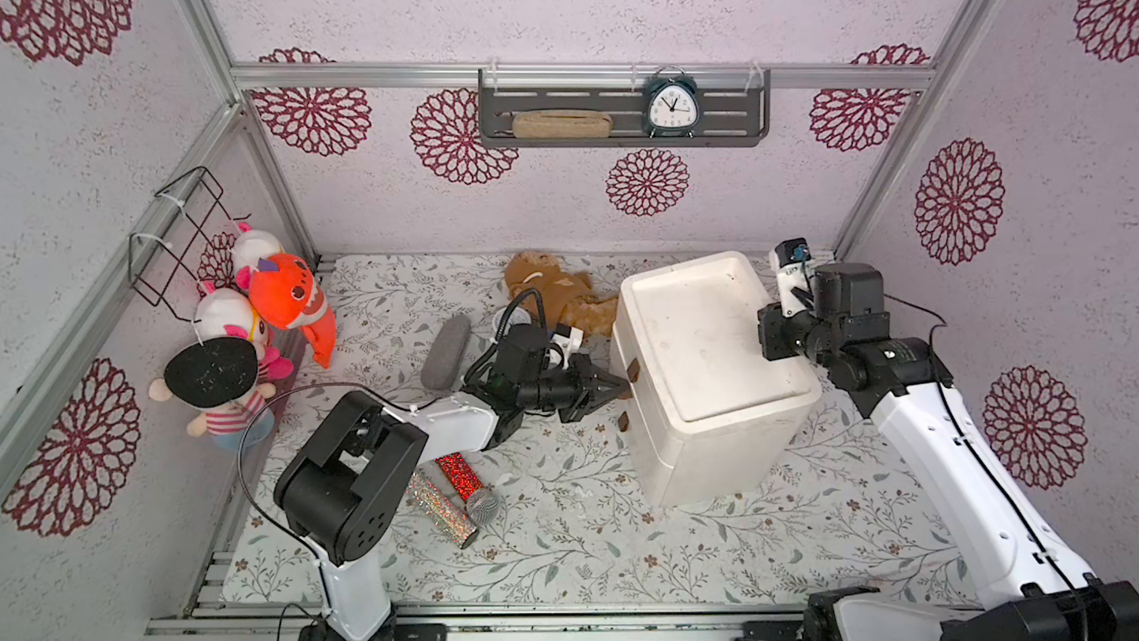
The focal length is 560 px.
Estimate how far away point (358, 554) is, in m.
0.500
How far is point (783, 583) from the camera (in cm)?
81.8
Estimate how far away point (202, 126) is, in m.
0.903
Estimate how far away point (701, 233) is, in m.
1.255
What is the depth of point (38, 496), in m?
0.614
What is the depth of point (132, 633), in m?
0.756
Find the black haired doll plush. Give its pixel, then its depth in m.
(220, 375), 0.783 m
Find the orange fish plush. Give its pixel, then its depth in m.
(285, 288), 0.905 m
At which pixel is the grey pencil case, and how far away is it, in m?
(447, 350), 1.054 m
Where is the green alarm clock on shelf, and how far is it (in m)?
(671, 103), 0.918 m
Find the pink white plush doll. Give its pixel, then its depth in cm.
(234, 312), 87.0 cm
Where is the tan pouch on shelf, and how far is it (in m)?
(525, 124), 0.904 m
